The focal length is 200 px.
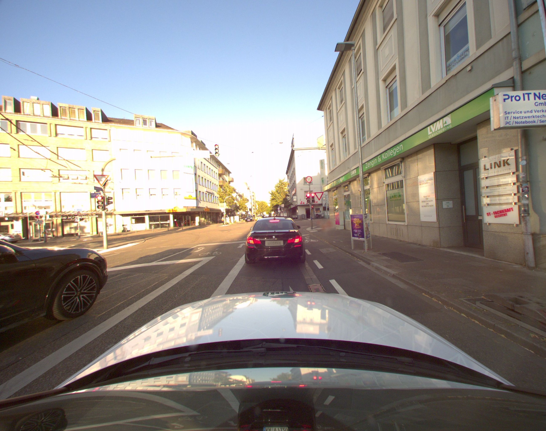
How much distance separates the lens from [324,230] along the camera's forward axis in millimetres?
15828

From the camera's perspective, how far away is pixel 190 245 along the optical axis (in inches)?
440

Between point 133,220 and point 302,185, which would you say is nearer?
point 133,220

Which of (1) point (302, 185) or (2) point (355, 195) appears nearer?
(2) point (355, 195)

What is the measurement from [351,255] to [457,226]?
3.33m

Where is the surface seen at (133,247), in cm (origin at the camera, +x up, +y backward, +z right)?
(-204, -1277, -897)

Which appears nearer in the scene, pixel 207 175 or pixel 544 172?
pixel 544 172

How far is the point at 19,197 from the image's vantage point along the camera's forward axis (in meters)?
27.0

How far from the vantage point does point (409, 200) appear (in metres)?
7.72

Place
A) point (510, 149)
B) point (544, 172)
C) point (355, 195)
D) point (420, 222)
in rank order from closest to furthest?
point (544, 172)
point (510, 149)
point (420, 222)
point (355, 195)

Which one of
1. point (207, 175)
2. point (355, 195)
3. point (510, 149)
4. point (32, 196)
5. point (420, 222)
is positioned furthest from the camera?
point (207, 175)

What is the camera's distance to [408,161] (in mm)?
7614

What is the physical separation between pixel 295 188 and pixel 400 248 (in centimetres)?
4298

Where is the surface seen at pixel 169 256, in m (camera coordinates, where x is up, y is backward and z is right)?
(-1.66, -8.04, -4.24)

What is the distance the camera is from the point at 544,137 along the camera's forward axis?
3796mm

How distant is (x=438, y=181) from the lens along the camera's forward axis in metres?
6.38

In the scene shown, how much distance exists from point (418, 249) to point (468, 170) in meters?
2.69

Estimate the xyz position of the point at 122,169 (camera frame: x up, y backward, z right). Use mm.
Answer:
(6855, -31763, -24055)

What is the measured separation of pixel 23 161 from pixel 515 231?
150 feet

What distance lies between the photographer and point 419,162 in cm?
705

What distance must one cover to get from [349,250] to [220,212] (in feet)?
151

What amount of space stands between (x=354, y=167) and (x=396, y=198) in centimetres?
472

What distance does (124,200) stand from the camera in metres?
31.7
